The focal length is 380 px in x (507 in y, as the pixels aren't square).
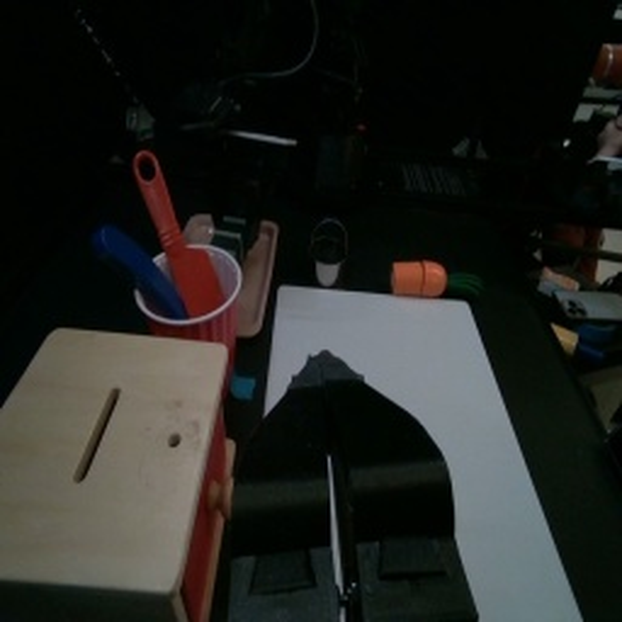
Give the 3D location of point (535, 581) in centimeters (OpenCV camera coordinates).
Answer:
(19.5, 17.3, 32.3)

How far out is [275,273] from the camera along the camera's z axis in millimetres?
558

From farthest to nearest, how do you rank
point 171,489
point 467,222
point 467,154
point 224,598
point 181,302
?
point 467,154 → point 467,222 → point 181,302 → point 171,489 → point 224,598

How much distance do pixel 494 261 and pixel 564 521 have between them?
34.1 cm

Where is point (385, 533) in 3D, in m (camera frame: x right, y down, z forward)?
(0.014, 0.030, 0.070)

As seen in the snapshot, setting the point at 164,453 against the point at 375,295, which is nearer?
the point at 164,453

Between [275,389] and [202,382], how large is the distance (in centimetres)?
15.9

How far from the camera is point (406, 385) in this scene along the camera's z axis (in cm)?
44.5

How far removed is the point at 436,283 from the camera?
1.745 feet

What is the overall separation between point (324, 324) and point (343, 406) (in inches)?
15.70

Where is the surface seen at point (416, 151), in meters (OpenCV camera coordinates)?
(0.236, -0.279, 0.837)

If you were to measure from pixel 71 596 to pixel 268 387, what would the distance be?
9.89 inches

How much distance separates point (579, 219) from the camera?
0.752 metres

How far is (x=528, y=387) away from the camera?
0.455m

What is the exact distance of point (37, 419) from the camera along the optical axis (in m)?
0.249

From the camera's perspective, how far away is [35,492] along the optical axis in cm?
22.0

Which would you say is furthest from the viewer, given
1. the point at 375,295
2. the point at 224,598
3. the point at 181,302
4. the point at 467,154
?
the point at 467,154

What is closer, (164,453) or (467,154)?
(164,453)

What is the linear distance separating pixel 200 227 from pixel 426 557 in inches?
23.86

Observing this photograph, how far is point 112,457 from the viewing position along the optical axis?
0.774 ft

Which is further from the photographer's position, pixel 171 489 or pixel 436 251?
pixel 436 251

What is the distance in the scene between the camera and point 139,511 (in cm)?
21.7

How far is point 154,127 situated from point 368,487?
3.035ft
